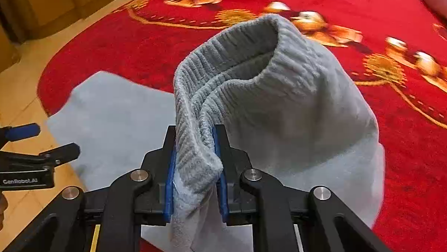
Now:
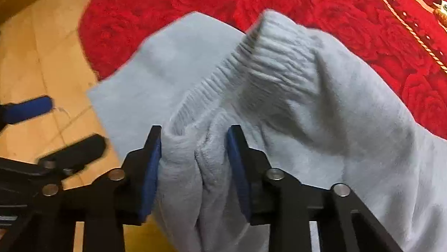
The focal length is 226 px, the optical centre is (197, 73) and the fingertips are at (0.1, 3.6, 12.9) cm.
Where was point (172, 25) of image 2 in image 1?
[87, 79]
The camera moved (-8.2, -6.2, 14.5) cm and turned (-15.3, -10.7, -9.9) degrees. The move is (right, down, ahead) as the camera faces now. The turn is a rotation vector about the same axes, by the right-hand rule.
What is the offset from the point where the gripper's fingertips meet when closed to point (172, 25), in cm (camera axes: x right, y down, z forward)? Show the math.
Same point in image 1: (87, 79)
Lens distortion: too large to triangulate
Depth by eye ≈ 20.1 cm
Right of the camera = (x − centre x) × depth ÷ focal length = (172 − 197) × 20.1 ÷ 226 = -2.2 cm
Down from the camera = (y − centre y) × depth ÷ focal length = (25 − 73) × 20.1 ÷ 226 = -4.3 cm
From the fingertips = (right, down, depth) − fingertips = (-2.2, -4.3, 20.1) − (0.1, 3.6, 12.9) = (-2.3, -7.9, 7.2) cm
Between the fingers? no
